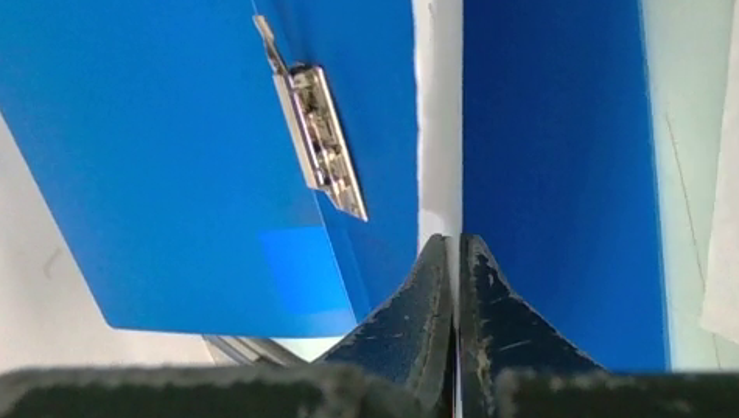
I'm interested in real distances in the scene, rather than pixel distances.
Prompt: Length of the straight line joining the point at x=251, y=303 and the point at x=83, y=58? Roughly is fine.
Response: It's about 20 cm.

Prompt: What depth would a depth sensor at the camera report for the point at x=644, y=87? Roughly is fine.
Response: The depth is 21 cm.

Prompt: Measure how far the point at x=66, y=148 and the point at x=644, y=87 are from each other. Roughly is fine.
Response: Close to 43 cm.

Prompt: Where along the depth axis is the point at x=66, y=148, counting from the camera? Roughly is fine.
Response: Its depth is about 51 cm.

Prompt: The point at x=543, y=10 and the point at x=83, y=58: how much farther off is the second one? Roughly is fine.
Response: My estimate is 23 cm.

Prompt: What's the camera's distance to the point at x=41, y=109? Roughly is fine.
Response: I'd say 50 cm.

